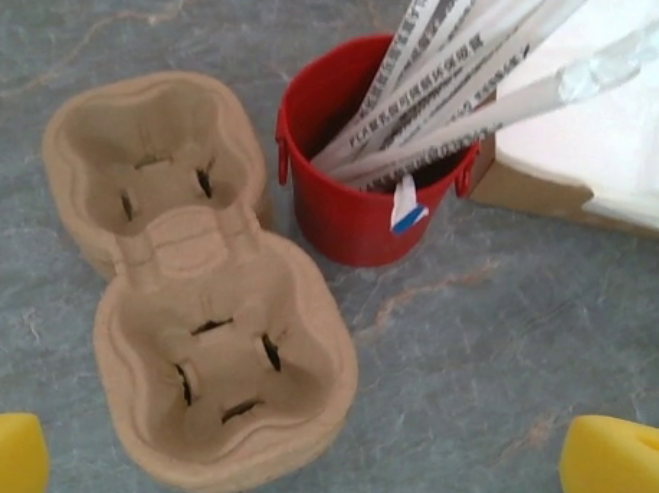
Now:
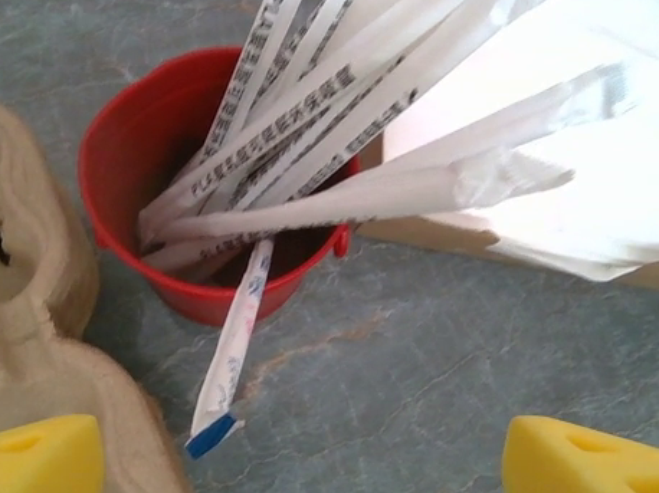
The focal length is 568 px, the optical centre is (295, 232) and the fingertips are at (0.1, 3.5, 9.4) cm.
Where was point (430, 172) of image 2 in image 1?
[540, 84]
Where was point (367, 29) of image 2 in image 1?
[493, 8]
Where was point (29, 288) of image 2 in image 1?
[238, 199]
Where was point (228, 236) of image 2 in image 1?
[380, 170]
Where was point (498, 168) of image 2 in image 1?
[590, 72]
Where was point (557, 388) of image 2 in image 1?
[650, 336]
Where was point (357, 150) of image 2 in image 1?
[483, 97]
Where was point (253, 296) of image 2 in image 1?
[409, 202]
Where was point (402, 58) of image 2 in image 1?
[518, 27]
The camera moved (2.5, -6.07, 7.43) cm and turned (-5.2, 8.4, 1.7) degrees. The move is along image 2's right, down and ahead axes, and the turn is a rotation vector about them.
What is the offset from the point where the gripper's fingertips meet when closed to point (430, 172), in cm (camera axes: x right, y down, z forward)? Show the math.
In image 1: (540, 84)
Lens distortion: small
With the camera's turn undone = (540, 84) rotated by (5.2, -8.4, -1.7) degrees = (447, 30)
Disparity in y = 30 − 172 = -142 px
Pixels from centre = 30 − 232 = -202 px
Depth = (focal length × move down − pixels from centre × move ahead) ÷ disparity = (568 × (-6.07) − (-202) × 7.43) ÷ (-142) = (-3447.76 − (-1500.86)) ÷ (-142) = -1946.9 ÷ (-142) = 13.7 cm
Right of the camera = (x − centre x) × depth ÷ focal length = (430 − 295) × 13.7 ÷ 568 = 3.3 cm
Down from the camera = (y − centre y) × depth ÷ focal length = (172 − 232) × 13.7 ÷ 568 = -1.4 cm
From the fingertips = (right, down, depth) − fingertips = (3.3, -1.4, 13.7) − (0.1, 3.5, 9.4) = (3.2, -4.9, 4.3) cm
Between the fingers? no
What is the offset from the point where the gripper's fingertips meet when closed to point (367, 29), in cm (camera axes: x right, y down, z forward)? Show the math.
In image 1: (493, 8)
Lens distortion: small
With the camera's turn undone = (493, 8) rotated by (5.2, -8.4, -1.7) degrees = (402, -48)
Disparity in y = -48 − 29 = -77 px
Pixels from centre = -48 − 232 = -280 px
Depth = (focal length × move down − pixels from centre × move ahead) ÷ disparity = (568 × (-6.07) − (-280) × 7.43) ÷ (-77) = (-3447.76 − (-2080.4)) ÷ (-77) = -1367.36 ÷ (-77) = 17.8 cm
Right of the camera = (x − centre x) × depth ÷ focal length = (367 − 295) × 17.8 ÷ 568 = 2.3 cm
Down from the camera = (y − centre y) × depth ÷ focal length = (29 − 232) × 17.8 ÷ 568 = -6.4 cm
From the fingertips = (right, down, depth) − fingertips = (2.3, -6.4, 17.8) − (0.1, 3.5, 9.4) = (2.2, -9.9, 8.4) cm
Between the fingers? no
